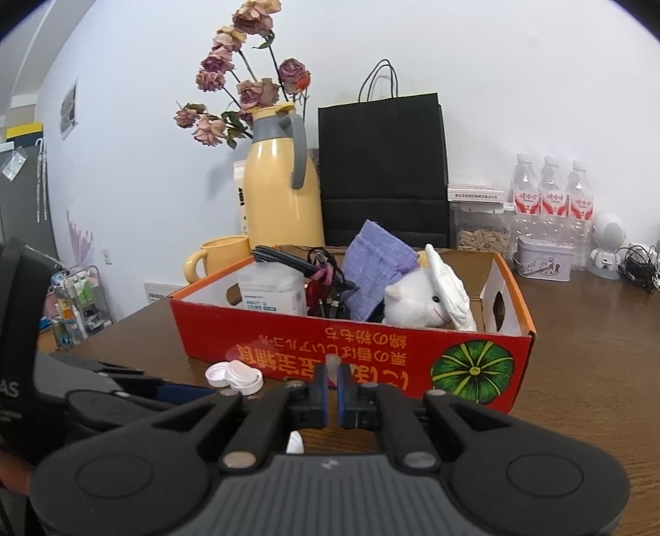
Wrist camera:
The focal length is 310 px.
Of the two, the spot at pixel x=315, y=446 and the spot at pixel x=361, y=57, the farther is the spot at pixel x=361, y=57.
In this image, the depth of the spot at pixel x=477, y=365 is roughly 18.7 centimeters.
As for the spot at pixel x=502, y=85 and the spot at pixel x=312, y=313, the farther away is the spot at pixel x=502, y=85.
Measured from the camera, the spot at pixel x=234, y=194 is 83.6 centimeters away.
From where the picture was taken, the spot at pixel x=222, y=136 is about 55.6 centimeters away.
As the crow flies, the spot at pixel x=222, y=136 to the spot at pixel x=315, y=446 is 61.3 centimeters.
